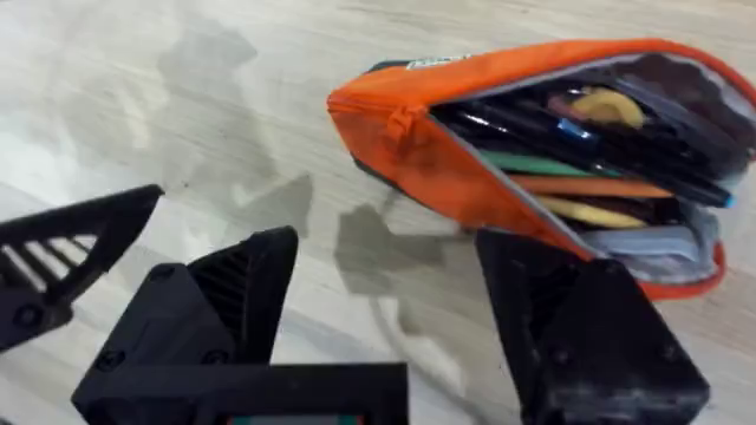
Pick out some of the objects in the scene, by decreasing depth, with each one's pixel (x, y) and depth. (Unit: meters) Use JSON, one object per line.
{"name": "green pencil", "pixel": [506, 161], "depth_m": 0.258}
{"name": "yellow pencil", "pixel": [571, 209], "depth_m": 0.258}
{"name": "orange pencil", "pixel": [535, 184], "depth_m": 0.255}
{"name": "black pen", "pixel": [565, 139], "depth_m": 0.245}
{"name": "orange pencil case", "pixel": [383, 116], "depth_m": 0.222}

